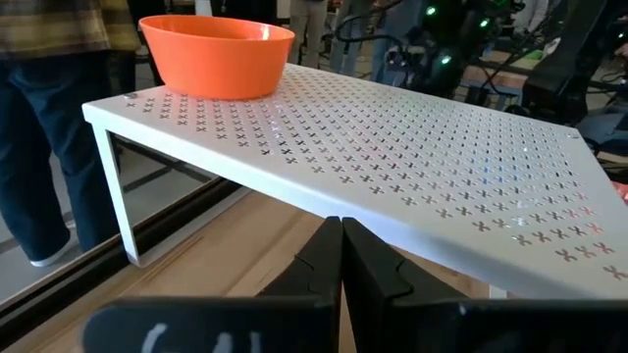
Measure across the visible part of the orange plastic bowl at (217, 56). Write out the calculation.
Real span ~ 10.0 cm
Edge pixels: (150, 52), (284, 64)
Span in the image = sqrt((284 - 150)**2 + (64 - 52)**2) = 135 px
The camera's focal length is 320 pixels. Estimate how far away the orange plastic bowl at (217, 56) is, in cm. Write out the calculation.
Depth = focal length * real span / span in the image = 320 * 10.0 / 135 = 23.7 cm
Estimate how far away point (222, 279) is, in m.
0.302
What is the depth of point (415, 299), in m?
0.058
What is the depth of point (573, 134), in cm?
26.3
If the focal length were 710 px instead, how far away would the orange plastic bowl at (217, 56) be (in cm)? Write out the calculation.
Depth = focal length * real span / span in the image = 710 * 10.0 / 135 = 52.6 cm
